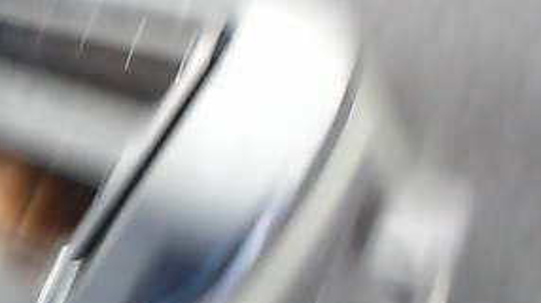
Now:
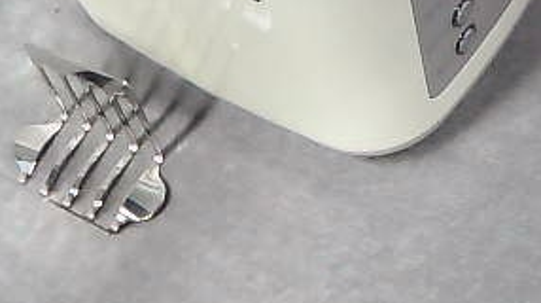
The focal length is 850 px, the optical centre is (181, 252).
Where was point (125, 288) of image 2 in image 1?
out of view
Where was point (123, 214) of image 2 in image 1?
out of view
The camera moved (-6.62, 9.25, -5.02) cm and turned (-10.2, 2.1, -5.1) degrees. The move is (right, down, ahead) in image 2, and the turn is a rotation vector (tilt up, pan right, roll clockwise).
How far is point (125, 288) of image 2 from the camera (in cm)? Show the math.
Same point in image 1: out of view, so can't triangulate
Depth by eye ≈ 46.7 cm
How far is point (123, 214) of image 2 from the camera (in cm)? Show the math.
Same point in image 1: out of view, so can't triangulate
Depth by eye ≈ 48.3 cm
